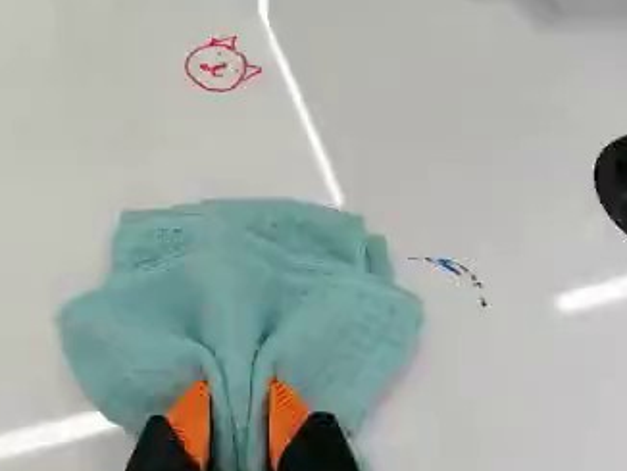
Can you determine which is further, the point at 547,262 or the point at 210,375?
the point at 547,262

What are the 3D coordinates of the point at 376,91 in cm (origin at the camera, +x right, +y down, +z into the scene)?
(3.7, -8.9, 32.5)

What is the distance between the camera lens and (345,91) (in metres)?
0.322

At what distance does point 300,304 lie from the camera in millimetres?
222

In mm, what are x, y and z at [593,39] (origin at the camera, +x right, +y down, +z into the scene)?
(186, -129, 376)

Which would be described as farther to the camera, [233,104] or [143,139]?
[233,104]

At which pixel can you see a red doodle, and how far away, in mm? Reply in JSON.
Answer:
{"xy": [220, 68], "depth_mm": 320}

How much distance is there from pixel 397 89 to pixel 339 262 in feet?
0.438

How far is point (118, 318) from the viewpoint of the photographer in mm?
203

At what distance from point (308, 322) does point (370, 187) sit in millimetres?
100

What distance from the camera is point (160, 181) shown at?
26.6 cm

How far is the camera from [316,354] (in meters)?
0.212

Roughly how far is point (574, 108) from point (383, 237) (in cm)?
16.5

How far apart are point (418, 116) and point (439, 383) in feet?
0.556

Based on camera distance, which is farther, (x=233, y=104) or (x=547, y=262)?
(x=233, y=104)

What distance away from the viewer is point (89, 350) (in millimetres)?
195

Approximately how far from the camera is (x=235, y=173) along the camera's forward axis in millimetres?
276

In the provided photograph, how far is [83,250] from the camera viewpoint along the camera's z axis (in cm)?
23.6
